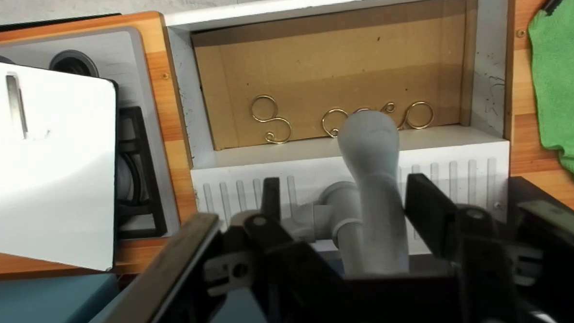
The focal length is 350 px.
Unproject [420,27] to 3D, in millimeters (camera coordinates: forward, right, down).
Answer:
(400, 152, -153)

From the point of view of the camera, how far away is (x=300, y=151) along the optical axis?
1.298ft

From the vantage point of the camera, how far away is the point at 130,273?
0.367m

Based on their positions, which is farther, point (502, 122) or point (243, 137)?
point (243, 137)

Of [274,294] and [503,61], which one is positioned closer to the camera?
[274,294]

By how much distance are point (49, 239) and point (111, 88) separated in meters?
0.167

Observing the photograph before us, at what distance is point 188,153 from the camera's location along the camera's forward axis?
37.6 cm

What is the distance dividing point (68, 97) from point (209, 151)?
0.539 ft

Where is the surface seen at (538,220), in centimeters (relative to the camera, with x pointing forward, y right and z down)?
(11.5, 8.2, 1.9)

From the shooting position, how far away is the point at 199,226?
0.115 meters

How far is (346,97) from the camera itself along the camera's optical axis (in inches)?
17.12

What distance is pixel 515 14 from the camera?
308 mm

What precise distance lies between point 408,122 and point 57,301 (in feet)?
1.335

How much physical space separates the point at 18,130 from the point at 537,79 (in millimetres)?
476

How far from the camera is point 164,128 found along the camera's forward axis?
366 mm

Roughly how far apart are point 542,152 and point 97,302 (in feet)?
1.406

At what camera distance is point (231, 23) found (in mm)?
394

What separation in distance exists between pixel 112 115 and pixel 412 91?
1.083ft

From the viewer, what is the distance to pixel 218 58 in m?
0.426

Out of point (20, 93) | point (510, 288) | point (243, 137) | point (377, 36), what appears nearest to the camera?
point (510, 288)

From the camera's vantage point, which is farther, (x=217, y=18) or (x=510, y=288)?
(x=217, y=18)

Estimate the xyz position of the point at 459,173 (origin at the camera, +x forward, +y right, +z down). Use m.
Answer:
(0.352, 0.172, 0.012)

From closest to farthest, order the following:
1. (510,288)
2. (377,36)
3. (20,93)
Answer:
1. (510,288)
2. (20,93)
3. (377,36)
